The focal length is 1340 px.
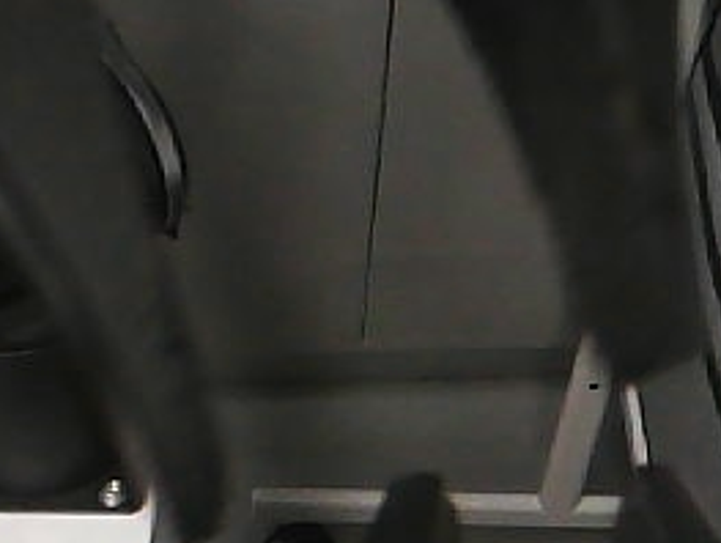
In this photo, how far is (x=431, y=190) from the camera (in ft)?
3.88

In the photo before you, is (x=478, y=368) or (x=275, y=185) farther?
(x=478, y=368)

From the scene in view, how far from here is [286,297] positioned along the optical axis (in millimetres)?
1293

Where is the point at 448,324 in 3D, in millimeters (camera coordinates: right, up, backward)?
(85, -52, -1313)

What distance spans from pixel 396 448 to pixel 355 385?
0.09 metres

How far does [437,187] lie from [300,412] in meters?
0.31

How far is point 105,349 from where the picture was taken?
0.14 metres

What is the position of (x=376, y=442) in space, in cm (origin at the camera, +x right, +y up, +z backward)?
(1.7, -16.7, -133.2)

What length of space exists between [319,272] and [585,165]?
111.4 centimetres

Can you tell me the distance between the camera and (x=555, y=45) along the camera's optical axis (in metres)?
0.16

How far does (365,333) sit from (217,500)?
3.878 feet

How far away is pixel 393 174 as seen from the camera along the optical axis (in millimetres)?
1171

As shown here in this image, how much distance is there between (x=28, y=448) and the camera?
0.45 m

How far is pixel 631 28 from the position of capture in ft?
0.49

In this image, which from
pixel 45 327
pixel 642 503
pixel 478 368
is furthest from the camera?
pixel 478 368

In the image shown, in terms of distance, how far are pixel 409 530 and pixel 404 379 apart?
127.8 centimetres

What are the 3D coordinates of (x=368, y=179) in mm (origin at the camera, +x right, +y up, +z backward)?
(7, 80, -1178)

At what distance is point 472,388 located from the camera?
1375 mm

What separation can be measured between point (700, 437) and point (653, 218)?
629 mm

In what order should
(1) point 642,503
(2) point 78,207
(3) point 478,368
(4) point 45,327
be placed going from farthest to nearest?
1. (3) point 478,368
2. (4) point 45,327
3. (2) point 78,207
4. (1) point 642,503

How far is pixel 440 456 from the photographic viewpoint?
131.9cm

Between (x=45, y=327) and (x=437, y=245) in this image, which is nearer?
(x=45, y=327)

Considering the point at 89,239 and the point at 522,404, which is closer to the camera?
the point at 89,239
